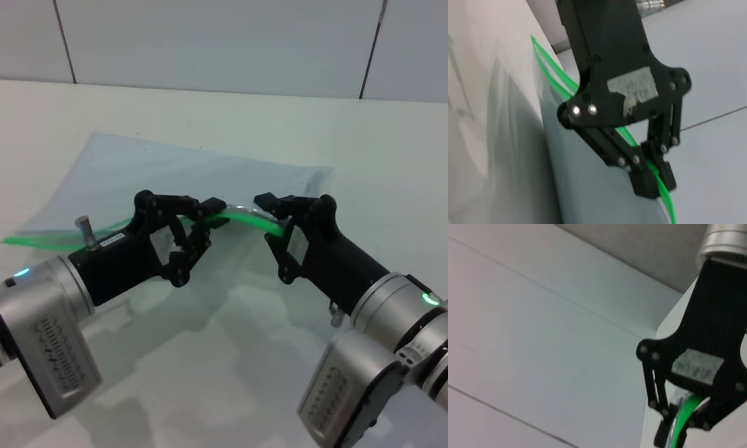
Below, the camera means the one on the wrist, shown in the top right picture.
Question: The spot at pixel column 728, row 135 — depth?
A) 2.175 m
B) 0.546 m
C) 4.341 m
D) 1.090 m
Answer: B

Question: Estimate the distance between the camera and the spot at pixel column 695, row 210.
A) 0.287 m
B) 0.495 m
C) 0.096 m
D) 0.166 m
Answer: B

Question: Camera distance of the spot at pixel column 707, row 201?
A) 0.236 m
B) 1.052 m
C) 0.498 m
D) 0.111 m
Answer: C

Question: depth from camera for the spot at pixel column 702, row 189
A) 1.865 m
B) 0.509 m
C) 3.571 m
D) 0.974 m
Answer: B

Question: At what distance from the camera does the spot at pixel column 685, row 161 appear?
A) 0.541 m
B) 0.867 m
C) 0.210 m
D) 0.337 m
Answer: A

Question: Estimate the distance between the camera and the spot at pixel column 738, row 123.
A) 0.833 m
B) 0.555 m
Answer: B

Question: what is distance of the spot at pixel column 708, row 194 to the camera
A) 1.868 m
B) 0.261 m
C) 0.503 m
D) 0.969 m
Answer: C

